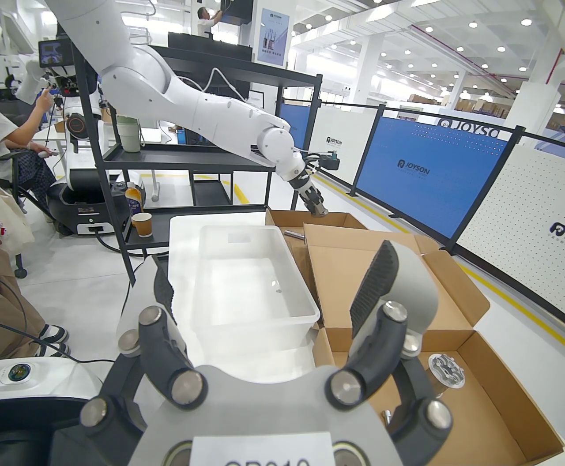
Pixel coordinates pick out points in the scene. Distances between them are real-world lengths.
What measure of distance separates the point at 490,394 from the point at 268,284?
0.462m

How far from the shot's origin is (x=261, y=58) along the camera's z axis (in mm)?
3767

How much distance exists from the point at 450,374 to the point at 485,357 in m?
0.132

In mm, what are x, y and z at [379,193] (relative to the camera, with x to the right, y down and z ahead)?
(1295, -412, 2627)

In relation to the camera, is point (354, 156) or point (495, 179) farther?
point (354, 156)

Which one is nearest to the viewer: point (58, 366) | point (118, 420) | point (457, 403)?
point (118, 420)

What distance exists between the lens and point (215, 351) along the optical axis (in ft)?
1.091

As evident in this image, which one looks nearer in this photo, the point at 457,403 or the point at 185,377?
the point at 185,377

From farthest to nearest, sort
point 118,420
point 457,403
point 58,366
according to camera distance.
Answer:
point 58,366 → point 457,403 → point 118,420

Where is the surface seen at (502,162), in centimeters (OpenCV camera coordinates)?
(171.8, -48.7, 147.4)

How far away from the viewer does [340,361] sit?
14.51 inches

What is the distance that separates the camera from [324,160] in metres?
0.565

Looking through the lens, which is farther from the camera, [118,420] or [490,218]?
[490,218]

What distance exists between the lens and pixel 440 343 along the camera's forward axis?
0.403 metres

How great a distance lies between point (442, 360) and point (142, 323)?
0.437m

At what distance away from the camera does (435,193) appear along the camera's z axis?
199.4 centimetres

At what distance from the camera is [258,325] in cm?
30.8

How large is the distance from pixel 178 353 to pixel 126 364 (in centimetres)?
2.0

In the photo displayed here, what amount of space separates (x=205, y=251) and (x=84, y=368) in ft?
1.433

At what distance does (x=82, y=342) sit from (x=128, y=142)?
954mm

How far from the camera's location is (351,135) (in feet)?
9.615

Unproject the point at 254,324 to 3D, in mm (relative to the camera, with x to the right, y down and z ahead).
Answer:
(-32, 143, 307)

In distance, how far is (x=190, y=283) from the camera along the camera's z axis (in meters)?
0.485
